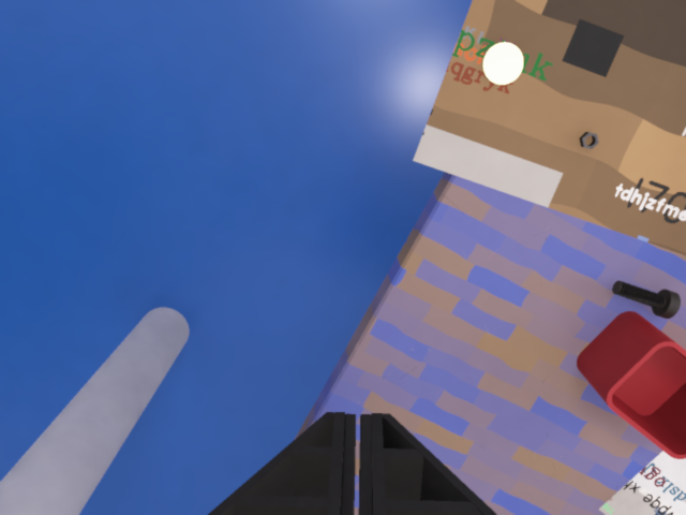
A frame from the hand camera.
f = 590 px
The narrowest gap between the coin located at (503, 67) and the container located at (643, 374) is 18 cm.
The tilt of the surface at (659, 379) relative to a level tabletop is 0 degrees.
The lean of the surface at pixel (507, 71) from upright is 90 degrees.
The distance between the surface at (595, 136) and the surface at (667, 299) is 12 cm.
